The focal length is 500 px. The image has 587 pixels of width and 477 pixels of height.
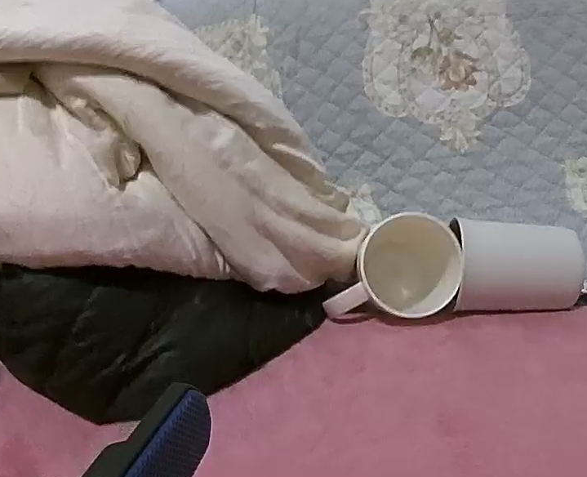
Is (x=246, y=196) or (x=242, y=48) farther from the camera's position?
(x=242, y=48)

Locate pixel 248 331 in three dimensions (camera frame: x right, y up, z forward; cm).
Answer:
(-3.2, -6.3, 34.5)

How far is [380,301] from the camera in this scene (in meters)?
0.38

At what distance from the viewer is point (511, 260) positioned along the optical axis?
0.37m

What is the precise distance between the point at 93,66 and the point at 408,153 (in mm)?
348

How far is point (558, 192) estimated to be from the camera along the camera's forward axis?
19.09 inches

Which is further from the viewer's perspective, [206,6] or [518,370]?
[206,6]

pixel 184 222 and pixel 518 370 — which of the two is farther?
pixel 184 222

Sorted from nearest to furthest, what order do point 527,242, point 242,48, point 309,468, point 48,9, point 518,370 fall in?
point 309,468 → point 518,370 → point 48,9 → point 527,242 → point 242,48

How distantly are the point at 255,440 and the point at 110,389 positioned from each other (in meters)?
0.10

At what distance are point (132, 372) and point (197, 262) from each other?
86 millimetres

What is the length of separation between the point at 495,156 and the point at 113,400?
445 mm

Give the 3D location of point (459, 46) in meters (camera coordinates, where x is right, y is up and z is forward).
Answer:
(0.181, 0.222, 0.524)

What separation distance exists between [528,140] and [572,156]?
54 mm

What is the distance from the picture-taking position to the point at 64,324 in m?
0.29

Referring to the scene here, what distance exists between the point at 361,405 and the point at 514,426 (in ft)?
0.30

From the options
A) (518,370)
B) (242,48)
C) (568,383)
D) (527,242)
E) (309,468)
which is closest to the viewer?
(309,468)

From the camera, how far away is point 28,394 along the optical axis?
0.32m

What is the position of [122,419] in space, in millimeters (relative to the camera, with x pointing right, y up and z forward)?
(-120, -116, 307)

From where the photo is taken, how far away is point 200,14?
1.997ft

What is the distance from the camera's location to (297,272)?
0.39 metres

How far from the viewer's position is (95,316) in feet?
0.96

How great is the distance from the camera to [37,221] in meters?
0.28
